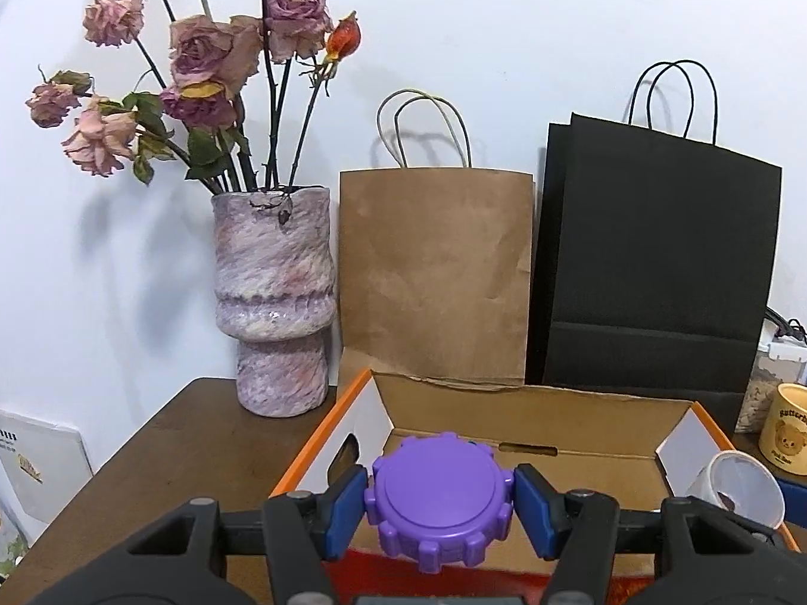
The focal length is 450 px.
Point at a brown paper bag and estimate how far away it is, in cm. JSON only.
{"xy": [432, 245], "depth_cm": 44.5}
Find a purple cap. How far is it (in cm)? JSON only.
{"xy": [439, 498], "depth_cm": 14.1}
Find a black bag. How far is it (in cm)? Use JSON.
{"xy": [657, 234], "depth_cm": 38.3}
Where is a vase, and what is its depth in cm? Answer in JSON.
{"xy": [273, 258], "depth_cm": 39.0}
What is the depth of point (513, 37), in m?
0.404
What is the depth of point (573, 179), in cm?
37.3
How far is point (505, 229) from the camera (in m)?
0.438
